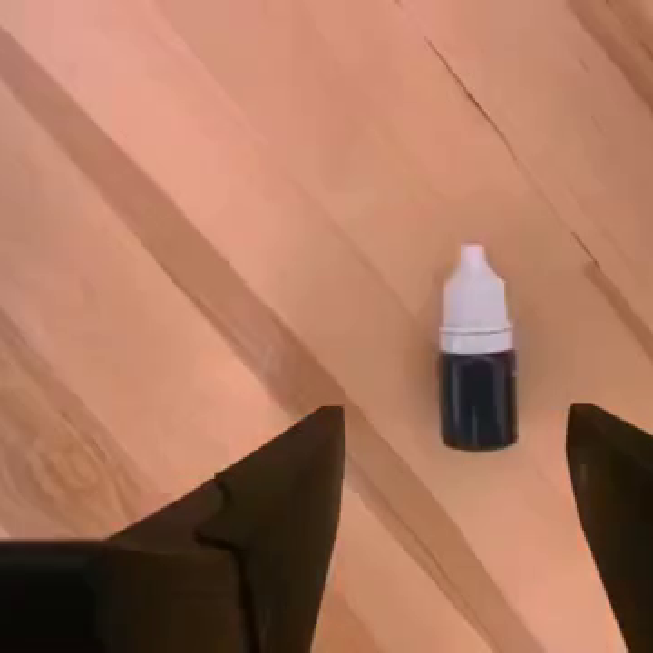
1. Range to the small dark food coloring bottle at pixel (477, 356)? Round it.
0.14 m.
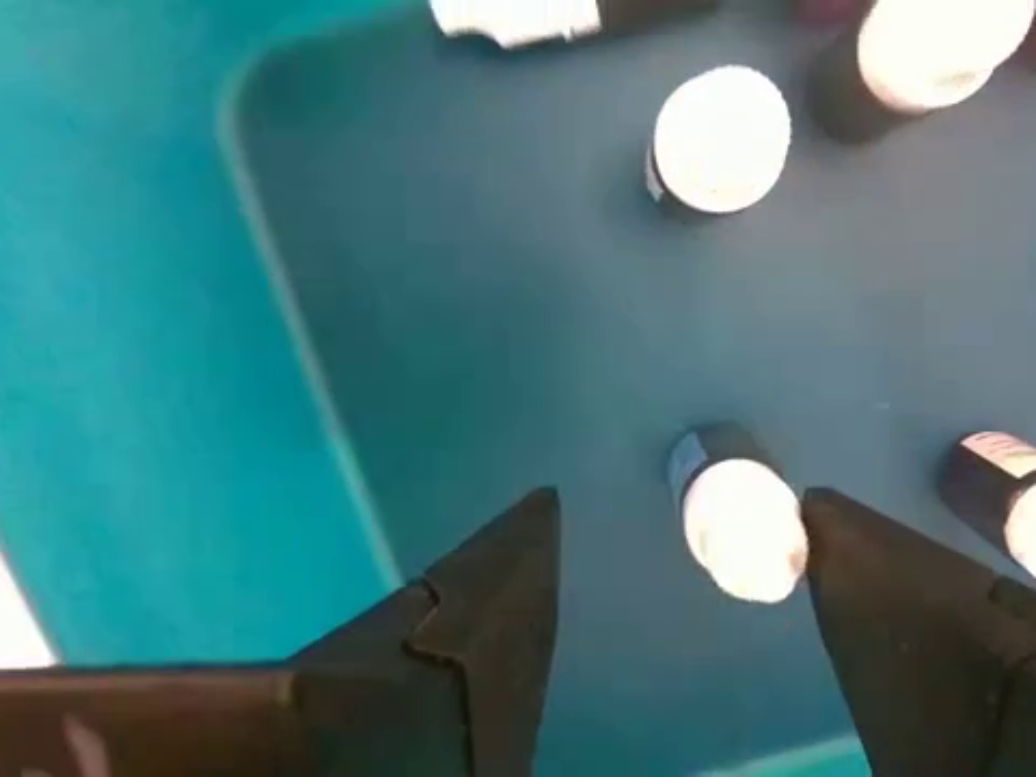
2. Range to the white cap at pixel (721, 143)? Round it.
0.09 m.
